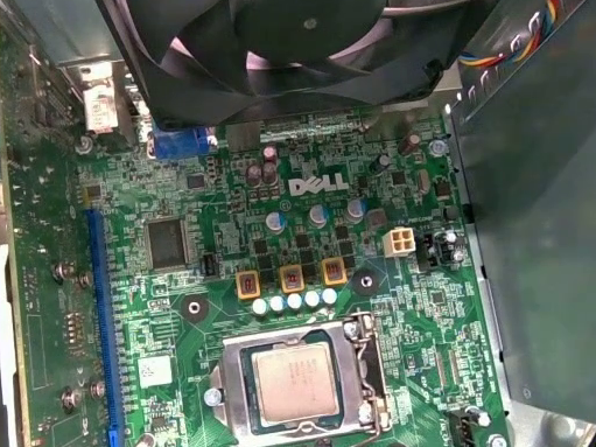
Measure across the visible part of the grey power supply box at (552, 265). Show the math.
Real size ≈ 13.6 cm
Opposite edges: (552, 34), (552, 411)
Apparent size = 411 - 34 = 377 px
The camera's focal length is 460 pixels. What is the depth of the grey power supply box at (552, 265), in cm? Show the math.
Depth = focal length * real size / apparent size = 460 * 13.6 / 377 = 16.6 cm
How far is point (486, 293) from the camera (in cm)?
21.0
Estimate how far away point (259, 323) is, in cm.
19.7
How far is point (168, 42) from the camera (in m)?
0.12
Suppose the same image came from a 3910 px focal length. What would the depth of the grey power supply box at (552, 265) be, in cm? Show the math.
Depth = focal length * real size / apparent size = 3910 * 13.6 / 377 = 141.1 cm
